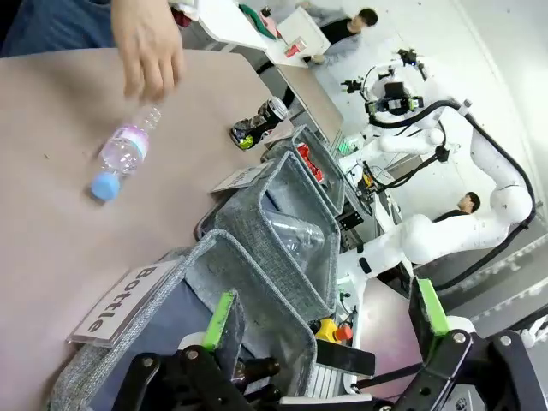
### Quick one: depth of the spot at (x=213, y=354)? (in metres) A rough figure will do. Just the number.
0.10

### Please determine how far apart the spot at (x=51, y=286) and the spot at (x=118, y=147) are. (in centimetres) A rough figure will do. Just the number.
20

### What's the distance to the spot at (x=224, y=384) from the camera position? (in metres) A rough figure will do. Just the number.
0.08

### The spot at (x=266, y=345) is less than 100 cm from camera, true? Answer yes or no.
yes

